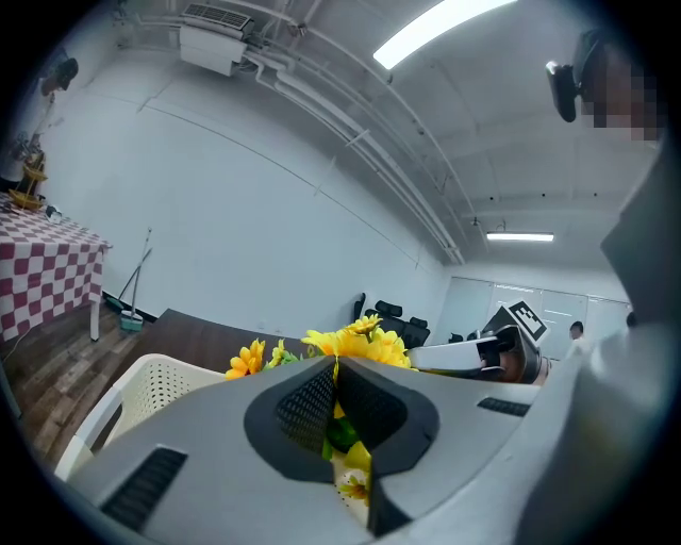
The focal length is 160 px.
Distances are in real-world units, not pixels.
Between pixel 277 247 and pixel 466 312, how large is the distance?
401.3 cm

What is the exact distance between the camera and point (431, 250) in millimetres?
3427

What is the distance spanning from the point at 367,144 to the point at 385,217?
118.7 cm

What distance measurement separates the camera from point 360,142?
1.599 meters

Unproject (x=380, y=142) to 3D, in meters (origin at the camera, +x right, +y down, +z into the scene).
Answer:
(0.629, -2.069, 2.080)

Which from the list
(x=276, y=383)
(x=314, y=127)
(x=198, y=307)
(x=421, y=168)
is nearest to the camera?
(x=276, y=383)

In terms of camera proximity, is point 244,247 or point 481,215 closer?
point 244,247

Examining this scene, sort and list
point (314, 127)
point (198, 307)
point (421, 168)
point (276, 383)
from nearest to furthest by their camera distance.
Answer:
point (276, 383), point (198, 307), point (314, 127), point (421, 168)

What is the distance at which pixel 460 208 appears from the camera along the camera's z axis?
2917 mm

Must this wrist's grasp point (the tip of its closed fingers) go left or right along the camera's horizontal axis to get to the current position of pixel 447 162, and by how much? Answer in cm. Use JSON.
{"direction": "right", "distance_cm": 132.3}

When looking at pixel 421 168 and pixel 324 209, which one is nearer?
pixel 324 209

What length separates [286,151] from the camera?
158.3 centimetres

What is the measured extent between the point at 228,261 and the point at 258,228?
461 mm

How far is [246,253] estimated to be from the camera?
152.8cm

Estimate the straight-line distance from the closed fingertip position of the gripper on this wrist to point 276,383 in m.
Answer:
0.058

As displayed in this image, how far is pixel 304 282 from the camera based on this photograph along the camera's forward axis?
1914 millimetres

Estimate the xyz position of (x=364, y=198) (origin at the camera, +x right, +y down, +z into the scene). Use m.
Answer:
(0.358, -1.118, 2.256)

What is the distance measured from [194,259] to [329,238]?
153.0cm

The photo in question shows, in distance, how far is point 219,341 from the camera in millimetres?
453

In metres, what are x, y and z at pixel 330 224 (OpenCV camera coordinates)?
(-0.129, -0.632, 2.004)

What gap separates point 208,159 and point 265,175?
2.123ft

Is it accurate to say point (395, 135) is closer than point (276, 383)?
No

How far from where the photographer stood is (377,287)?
2.549 meters

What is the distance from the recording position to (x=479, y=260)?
3168 millimetres

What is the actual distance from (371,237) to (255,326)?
198.7cm

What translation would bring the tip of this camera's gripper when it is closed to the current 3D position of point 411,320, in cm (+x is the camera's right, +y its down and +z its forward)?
(134.3, 86.0, 274.3)

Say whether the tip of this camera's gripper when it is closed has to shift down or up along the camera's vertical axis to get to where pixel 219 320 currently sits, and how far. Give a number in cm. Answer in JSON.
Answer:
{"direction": "down", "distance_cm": 45.4}
